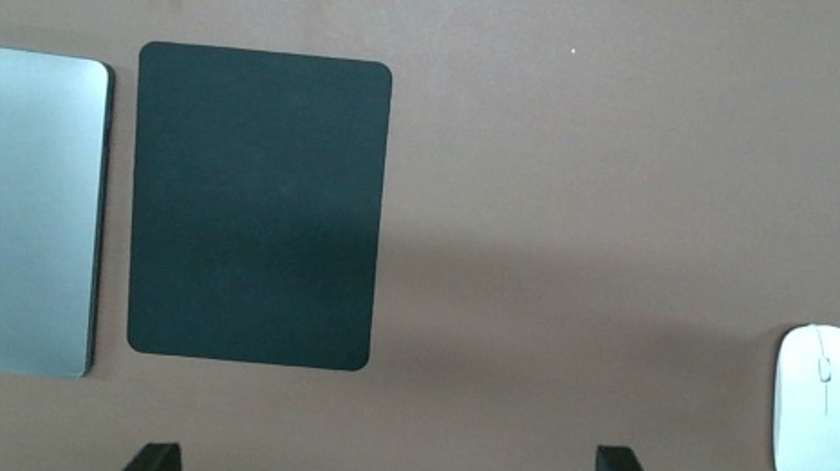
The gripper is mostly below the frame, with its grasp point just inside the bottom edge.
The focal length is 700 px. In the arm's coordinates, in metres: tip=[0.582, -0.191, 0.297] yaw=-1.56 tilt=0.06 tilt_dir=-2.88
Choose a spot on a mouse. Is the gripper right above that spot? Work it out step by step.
Mouse: pixel (821, 401)
Where the gripper would land: (411, 224)
Error right in the image: about 0.272 m
Error up in the image: about -0.123 m
Image right, in the arm's axes = (cos(yaw), sin(yaw)) = (cos(-1.56), sin(-1.56)) = (0.011, -1.000)
Image up, in the arm's axes = (-sin(yaw), cos(yaw)) = (1.000, 0.011)
Move = error right * image right + error up * image up = 0.272 * (0.011, -1.000) + (-0.123) * (1.000, 0.011) = (-0.120, -0.273) m
Goal = tip + move = (0.582, -0.191) + (-0.120, -0.273) = (0.462, -0.464) m
Length of the move = sqrt((-0.120)^2 + (-0.273)^2) = 0.298 m
Lined up (within 0.02 m)? 0.298 >= 0.02, so no
